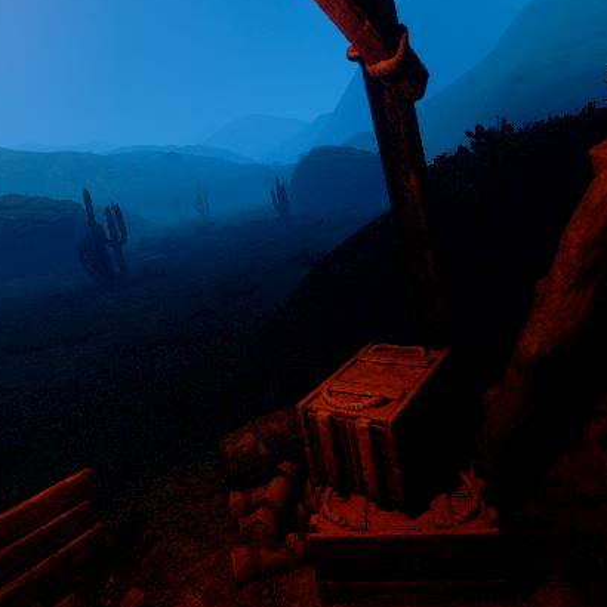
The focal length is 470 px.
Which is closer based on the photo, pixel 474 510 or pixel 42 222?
pixel 474 510

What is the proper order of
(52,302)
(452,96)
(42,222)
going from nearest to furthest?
1. (52,302)
2. (42,222)
3. (452,96)

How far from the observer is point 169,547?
3882 millimetres

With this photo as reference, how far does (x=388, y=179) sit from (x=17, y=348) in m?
11.7

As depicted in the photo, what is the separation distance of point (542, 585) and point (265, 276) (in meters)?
11.9

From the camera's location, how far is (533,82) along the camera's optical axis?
43153mm

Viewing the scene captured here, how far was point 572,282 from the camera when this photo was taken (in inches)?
99.9

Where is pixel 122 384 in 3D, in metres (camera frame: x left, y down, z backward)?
(3.18, 1.38, -8.25)

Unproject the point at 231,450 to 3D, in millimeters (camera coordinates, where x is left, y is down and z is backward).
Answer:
(639, 1280, -4231)

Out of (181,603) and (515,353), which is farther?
(181,603)

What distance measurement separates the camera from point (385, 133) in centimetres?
315

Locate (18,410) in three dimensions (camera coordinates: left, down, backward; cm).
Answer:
(479, 178, -788)

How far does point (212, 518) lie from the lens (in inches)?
161

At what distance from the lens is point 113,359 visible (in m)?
9.70

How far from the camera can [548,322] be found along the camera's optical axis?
2664mm

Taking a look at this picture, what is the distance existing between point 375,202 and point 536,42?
163 ft

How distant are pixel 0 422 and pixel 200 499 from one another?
16.5ft

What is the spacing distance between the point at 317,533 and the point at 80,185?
85182 mm

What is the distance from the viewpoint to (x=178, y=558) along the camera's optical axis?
3.71 m

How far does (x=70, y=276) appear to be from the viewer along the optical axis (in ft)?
78.1

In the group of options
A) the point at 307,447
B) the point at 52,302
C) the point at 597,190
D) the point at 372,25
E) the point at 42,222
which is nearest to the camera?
the point at 597,190

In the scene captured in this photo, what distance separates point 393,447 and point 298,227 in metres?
24.5

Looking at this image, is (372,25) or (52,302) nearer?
(372,25)
